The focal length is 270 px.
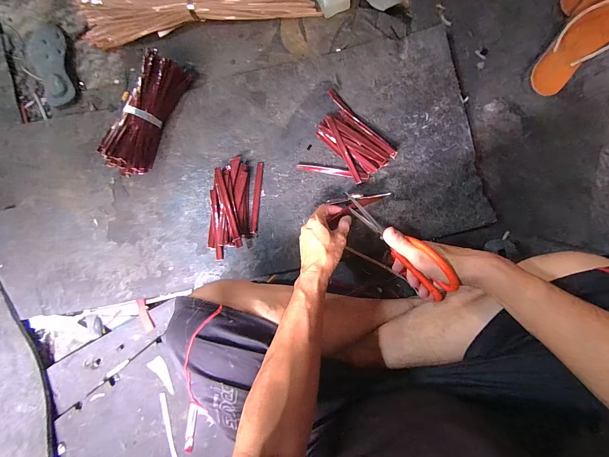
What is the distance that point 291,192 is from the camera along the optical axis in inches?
21.68

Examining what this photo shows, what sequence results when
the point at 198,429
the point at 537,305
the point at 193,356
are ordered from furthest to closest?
the point at 198,429, the point at 193,356, the point at 537,305

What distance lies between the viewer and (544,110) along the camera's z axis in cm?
52.8

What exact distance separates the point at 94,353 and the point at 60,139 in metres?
0.466

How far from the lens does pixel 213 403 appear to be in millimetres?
350

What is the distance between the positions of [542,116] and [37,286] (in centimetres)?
109.1

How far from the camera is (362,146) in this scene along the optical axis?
522mm

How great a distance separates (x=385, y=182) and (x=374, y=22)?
35.3cm

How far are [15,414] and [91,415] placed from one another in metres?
0.181

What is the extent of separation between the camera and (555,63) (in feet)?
1.680

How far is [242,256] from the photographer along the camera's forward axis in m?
0.546

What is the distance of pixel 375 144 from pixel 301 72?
0.718 feet

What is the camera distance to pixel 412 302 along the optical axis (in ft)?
1.573

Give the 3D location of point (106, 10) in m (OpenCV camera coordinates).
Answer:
(-0.449, -0.493, 0.610)

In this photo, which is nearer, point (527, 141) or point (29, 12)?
point (527, 141)

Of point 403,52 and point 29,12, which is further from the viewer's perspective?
point 29,12

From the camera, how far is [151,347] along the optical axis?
1.807ft

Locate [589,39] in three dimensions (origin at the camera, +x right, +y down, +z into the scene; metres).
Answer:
(0.525, -0.347, 0.496)

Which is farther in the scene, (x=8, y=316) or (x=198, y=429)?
(x=8, y=316)

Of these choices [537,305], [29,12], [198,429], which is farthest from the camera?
[29,12]

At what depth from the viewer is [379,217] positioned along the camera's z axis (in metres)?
0.525

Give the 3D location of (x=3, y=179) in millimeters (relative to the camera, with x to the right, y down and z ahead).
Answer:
(-654, -105, 585)

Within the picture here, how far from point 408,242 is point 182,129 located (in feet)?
1.673
